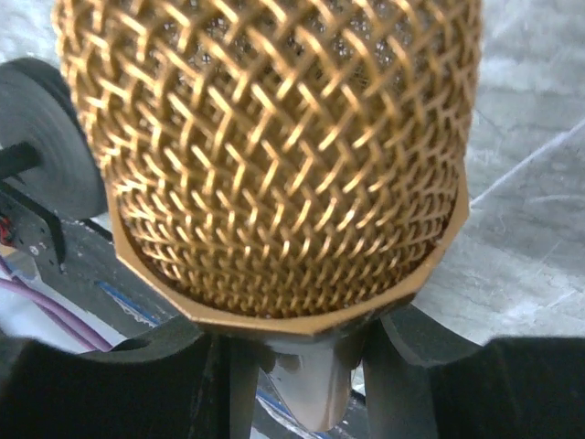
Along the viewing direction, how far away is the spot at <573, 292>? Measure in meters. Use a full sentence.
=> From the viewpoint of this photo, the spot at <573, 292> is 0.147 meters away.
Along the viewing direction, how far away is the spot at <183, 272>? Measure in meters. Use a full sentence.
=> From the viewpoint of this photo, the spot at <183, 272> is 0.066 meters away.
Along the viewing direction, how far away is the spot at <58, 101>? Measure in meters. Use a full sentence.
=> From the viewpoint of this photo, the spot at <58, 101> is 0.243 meters away.
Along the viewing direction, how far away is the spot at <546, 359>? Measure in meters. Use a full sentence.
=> From the viewpoint of this photo, the spot at <546, 359> is 0.031 meters away.
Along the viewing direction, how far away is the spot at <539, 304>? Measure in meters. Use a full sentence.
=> From the viewpoint of this photo, the spot at <539, 304> is 0.157 meters away.
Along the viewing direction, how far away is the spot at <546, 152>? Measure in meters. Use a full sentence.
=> From the viewpoint of this photo, the spot at <546, 152> is 0.129 meters away.
